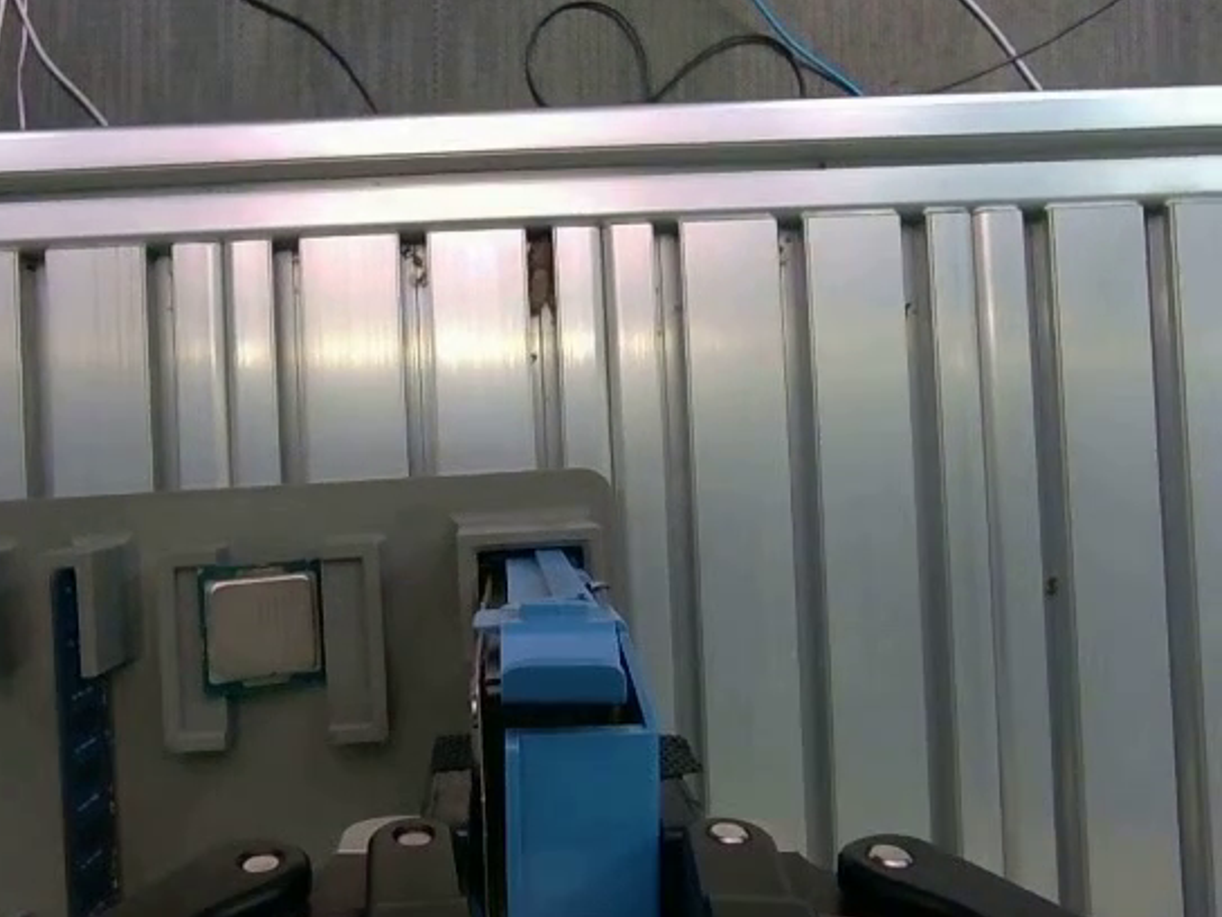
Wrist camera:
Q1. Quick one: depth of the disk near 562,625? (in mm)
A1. 136mm

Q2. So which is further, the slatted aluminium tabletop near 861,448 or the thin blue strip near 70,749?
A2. the slatted aluminium tabletop

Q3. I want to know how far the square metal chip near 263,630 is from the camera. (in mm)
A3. 259mm

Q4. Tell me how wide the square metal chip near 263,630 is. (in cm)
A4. 3.2cm

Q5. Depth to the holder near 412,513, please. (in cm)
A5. 26.9cm

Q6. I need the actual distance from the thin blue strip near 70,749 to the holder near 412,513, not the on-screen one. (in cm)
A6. 11.4cm

